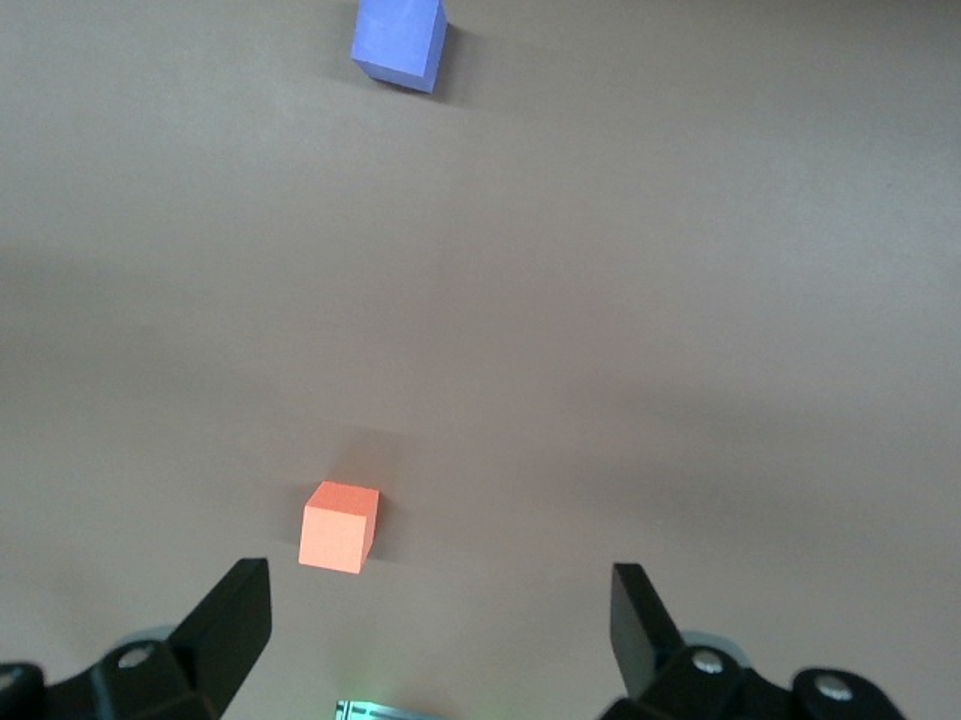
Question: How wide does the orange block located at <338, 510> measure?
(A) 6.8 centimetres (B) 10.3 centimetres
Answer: A

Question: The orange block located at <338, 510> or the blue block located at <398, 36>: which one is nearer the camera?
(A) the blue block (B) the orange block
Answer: A

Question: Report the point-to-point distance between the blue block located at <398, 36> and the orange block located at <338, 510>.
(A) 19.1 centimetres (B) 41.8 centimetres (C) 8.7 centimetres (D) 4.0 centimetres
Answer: B

